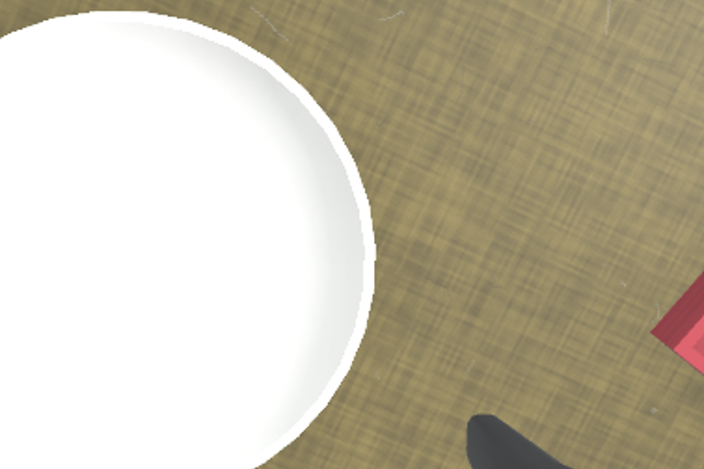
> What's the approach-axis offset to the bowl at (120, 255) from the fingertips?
approx. 4 in
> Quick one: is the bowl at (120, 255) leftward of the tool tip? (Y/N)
Y
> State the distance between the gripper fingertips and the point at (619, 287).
approx. 7 in
